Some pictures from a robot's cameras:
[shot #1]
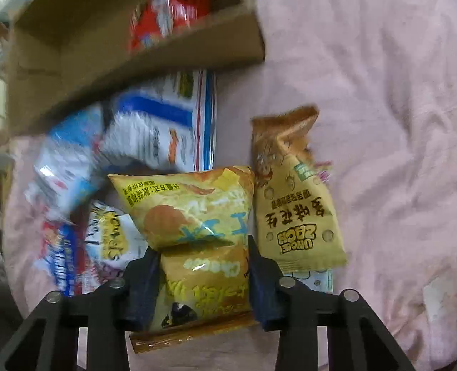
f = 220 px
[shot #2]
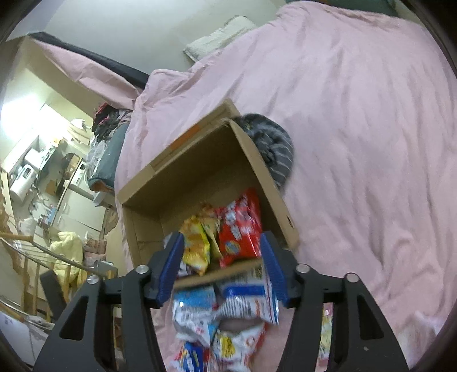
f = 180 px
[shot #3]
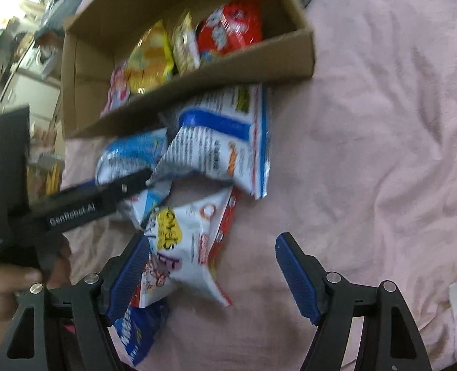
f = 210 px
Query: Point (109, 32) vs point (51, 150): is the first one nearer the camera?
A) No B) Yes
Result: B) Yes
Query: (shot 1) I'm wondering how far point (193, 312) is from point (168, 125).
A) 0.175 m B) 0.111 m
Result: B) 0.111 m
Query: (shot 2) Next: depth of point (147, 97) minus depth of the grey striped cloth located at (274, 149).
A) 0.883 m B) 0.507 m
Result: B) 0.507 m
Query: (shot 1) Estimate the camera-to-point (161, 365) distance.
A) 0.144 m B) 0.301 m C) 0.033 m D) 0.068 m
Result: A) 0.144 m
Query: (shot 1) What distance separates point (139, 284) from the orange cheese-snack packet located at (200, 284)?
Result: 0.027 m
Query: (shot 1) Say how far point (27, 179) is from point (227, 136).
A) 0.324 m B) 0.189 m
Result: A) 0.324 m
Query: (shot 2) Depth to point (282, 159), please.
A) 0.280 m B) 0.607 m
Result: A) 0.280 m
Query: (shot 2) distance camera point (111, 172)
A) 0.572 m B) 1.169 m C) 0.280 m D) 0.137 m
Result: A) 0.572 m
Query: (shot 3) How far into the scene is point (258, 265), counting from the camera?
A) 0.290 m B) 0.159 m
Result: B) 0.159 m
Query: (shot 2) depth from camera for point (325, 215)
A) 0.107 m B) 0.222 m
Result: B) 0.222 m
